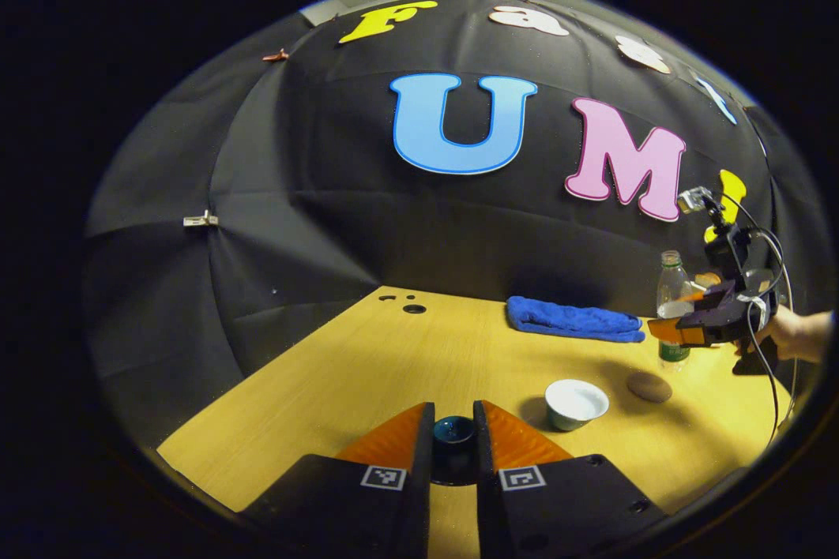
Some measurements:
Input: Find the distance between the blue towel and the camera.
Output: 56.6 centimeters
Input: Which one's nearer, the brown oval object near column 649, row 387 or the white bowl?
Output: The white bowl
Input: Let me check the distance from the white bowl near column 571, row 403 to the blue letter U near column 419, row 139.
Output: 62.8 centimeters
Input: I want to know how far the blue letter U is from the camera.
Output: 48.1 centimeters
